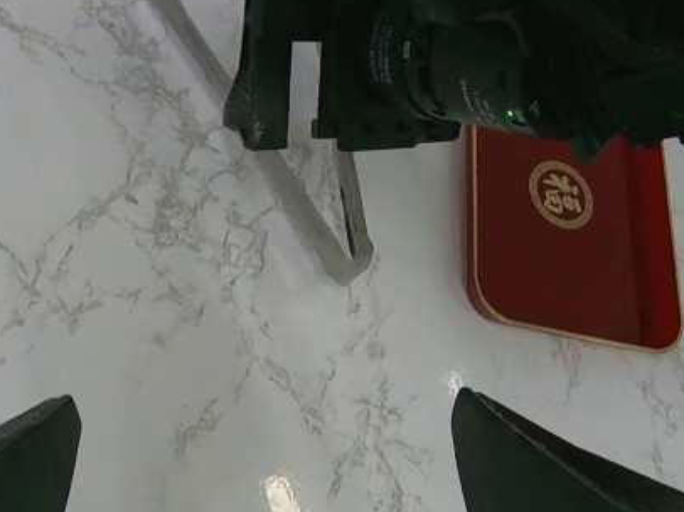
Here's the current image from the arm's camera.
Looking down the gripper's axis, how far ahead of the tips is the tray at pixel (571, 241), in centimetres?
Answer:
It's 27.4 cm.
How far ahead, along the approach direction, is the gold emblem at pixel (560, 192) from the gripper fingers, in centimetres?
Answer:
Approx. 31.0 cm.
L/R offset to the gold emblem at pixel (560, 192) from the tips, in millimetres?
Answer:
Probably 220 mm to the right.
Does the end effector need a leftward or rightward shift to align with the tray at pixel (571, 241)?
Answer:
It's right for the tray at pixel (571, 241).
